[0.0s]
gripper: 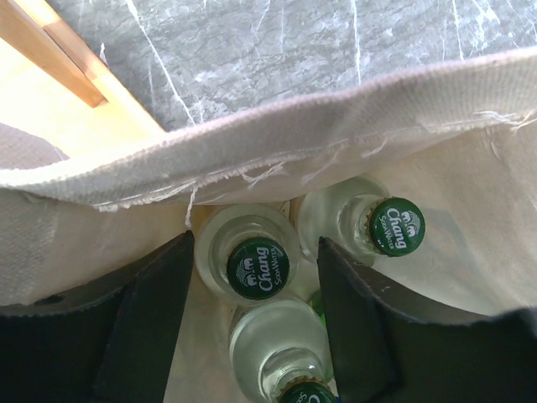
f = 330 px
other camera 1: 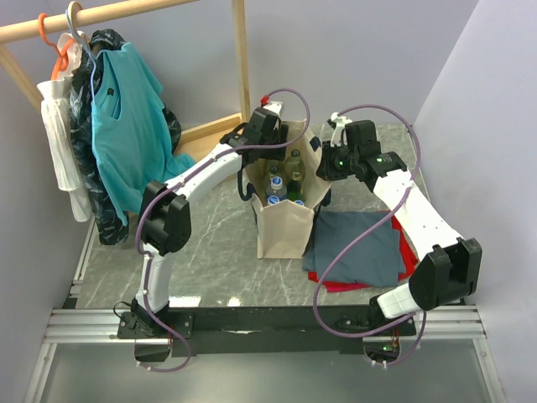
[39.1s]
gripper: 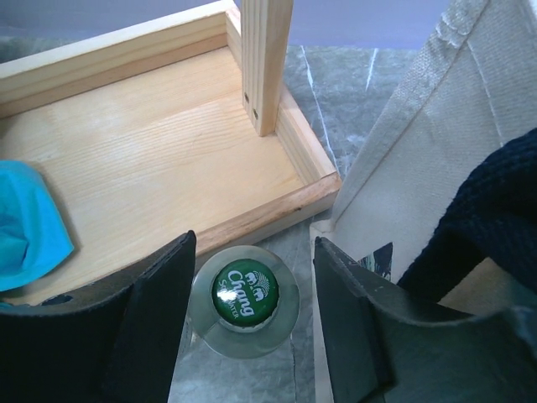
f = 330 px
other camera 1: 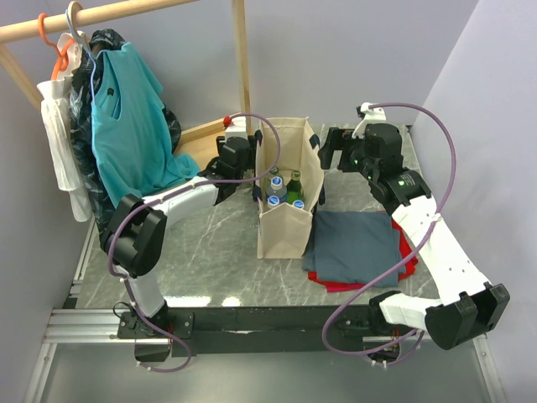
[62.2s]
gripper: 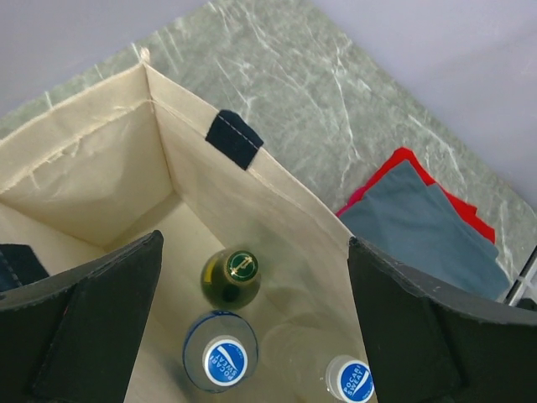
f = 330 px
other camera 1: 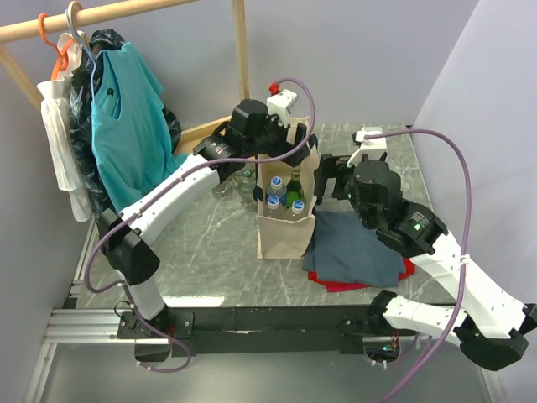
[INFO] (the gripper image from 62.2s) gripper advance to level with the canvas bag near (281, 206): 7.6 cm.
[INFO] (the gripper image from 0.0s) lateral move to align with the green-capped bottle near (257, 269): Right 0.2 cm.
